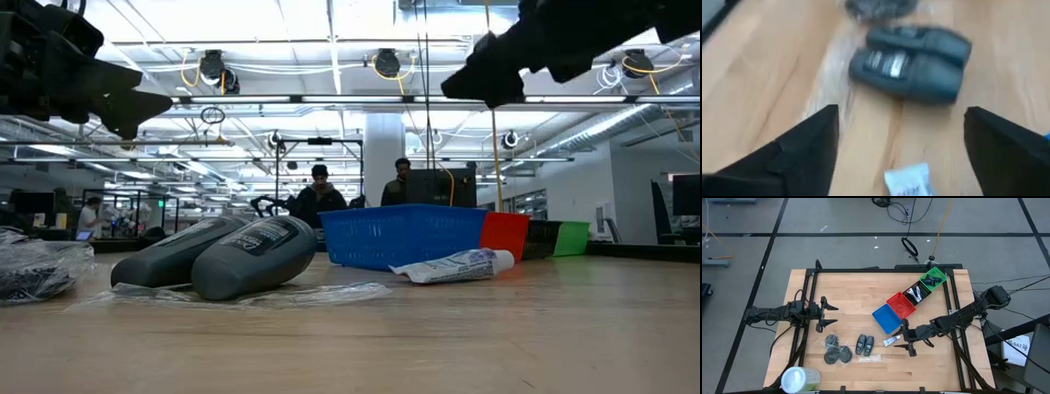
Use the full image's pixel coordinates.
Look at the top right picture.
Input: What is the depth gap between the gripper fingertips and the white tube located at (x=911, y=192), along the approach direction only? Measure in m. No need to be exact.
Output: 0.07 metres from the fingertips.
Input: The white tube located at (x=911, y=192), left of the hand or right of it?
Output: Right.
